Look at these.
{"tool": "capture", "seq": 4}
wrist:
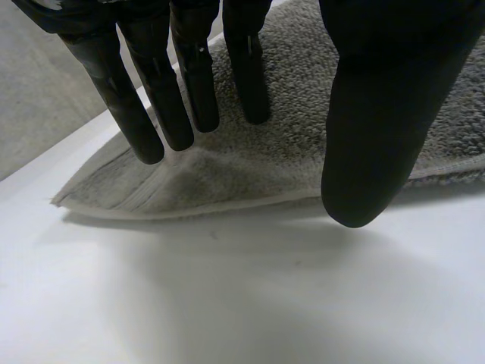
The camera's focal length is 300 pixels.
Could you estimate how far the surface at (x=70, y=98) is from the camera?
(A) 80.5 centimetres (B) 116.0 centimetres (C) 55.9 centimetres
C
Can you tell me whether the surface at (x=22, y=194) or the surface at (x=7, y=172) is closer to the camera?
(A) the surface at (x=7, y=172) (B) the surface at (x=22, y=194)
B
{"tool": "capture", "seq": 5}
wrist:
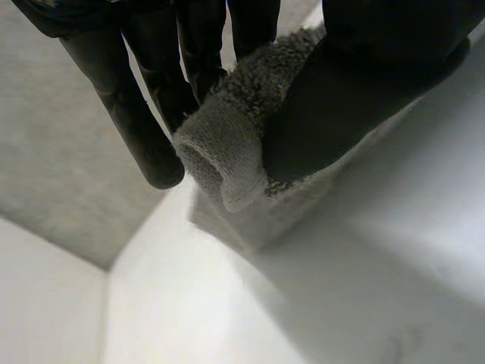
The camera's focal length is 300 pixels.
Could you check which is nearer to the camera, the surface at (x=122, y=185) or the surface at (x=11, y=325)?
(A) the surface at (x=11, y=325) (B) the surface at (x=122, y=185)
A
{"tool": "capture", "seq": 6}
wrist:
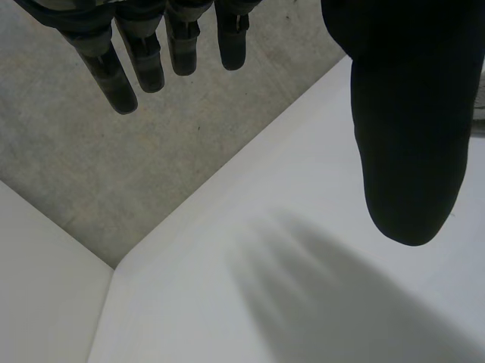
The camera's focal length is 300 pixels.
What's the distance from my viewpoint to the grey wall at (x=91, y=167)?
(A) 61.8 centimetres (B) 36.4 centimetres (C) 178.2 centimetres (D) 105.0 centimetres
A
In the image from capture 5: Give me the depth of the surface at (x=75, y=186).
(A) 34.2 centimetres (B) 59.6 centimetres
B
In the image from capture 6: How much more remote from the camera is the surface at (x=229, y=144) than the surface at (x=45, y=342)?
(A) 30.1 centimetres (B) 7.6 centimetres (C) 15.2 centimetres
A
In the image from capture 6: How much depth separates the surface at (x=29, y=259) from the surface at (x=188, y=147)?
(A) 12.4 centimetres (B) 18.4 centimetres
B
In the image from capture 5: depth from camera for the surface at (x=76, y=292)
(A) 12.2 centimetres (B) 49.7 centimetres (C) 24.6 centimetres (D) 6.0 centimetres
B
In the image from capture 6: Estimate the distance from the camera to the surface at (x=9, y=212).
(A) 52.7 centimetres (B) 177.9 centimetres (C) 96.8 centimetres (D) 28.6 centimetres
A
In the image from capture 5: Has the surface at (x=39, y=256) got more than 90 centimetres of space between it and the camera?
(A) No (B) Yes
A
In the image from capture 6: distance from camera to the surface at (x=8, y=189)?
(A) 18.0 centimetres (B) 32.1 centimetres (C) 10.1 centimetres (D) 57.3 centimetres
D
